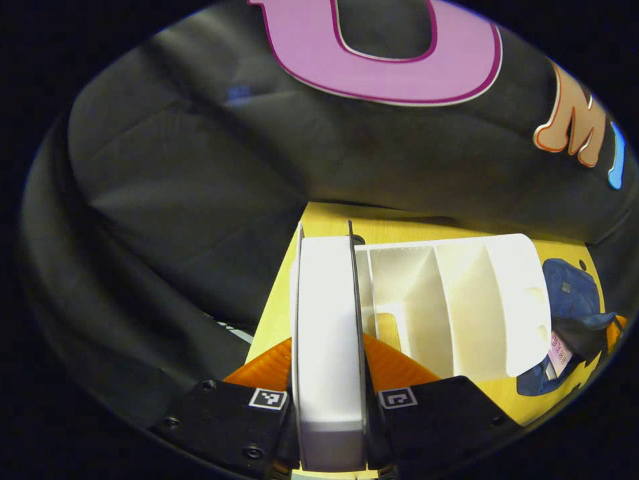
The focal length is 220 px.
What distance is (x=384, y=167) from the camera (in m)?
0.313

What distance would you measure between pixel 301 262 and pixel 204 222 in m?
0.305

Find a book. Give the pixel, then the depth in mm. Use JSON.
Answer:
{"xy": [329, 333], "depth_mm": 108}

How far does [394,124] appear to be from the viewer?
230 millimetres

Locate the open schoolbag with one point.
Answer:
[572, 314]

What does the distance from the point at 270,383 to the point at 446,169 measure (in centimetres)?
35.9

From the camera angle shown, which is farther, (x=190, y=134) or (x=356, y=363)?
(x=190, y=134)

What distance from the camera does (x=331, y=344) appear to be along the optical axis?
103mm

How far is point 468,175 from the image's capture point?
0.268m

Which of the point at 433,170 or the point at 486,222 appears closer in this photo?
the point at 433,170

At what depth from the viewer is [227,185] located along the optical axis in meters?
0.345

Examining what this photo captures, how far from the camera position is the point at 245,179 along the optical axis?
0.357 metres

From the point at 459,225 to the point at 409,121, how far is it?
1.125 ft

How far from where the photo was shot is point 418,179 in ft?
1.036

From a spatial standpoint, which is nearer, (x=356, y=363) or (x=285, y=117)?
(x=356, y=363)

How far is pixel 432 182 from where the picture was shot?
0.313m

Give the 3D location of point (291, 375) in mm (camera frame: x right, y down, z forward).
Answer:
(-15, 75, 85)

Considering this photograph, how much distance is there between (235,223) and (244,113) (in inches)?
9.59

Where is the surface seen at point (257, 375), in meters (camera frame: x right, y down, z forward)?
(-0.032, 0.075, 0.081)
